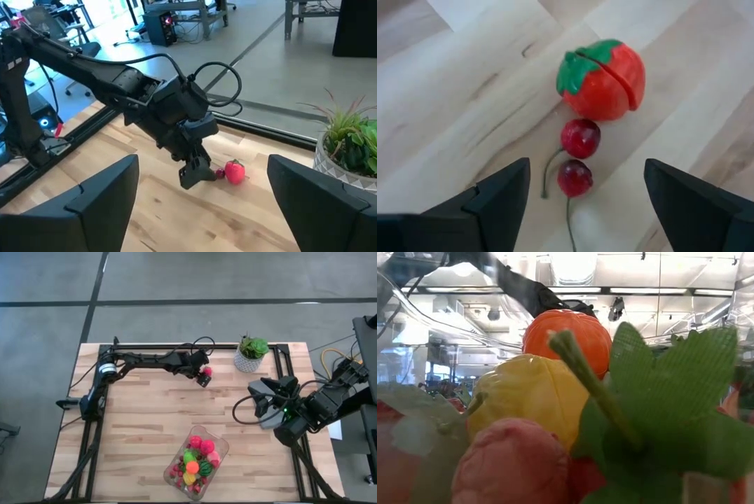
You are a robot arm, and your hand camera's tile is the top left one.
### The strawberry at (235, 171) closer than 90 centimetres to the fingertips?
yep

